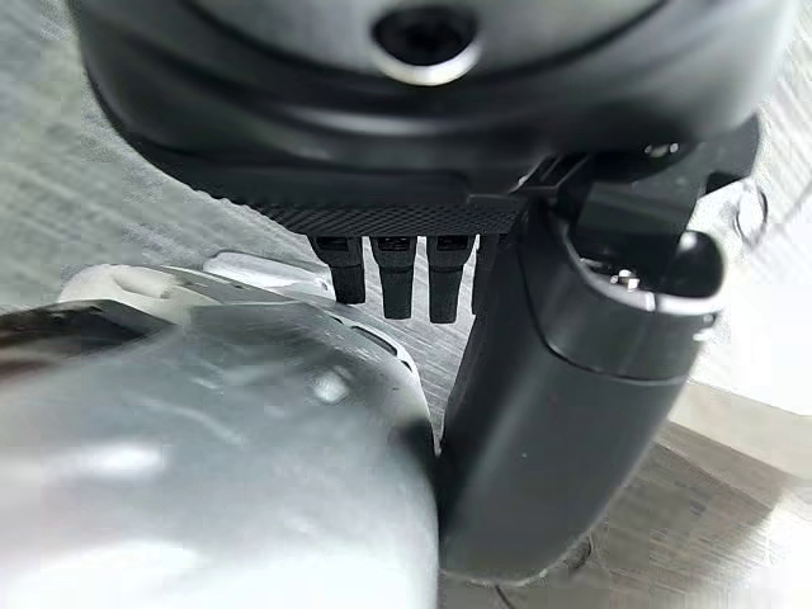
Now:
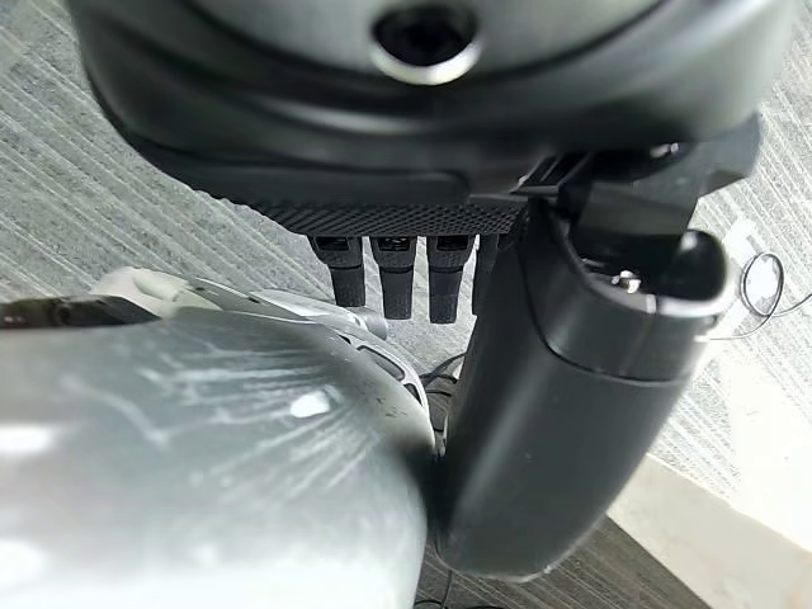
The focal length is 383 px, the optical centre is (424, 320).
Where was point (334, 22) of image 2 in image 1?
on the gripper
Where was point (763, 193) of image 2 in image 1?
hidden
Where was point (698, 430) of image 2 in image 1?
hidden
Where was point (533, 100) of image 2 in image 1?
on the gripper
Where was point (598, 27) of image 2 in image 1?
on the gripper
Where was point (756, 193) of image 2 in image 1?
hidden
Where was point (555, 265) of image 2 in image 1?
on the gripper
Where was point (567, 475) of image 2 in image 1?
on the gripper
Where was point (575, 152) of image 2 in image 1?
on the gripper
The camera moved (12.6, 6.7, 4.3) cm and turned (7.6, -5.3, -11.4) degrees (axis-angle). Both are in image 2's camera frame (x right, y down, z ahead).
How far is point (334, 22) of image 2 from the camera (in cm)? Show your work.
In image 1: it moves with the camera, so can't triangulate
Estimated depth ≈ 3.9 cm
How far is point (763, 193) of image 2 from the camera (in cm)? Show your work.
In image 1: hidden, so can't triangulate
Estimated depth ≈ 65.9 cm
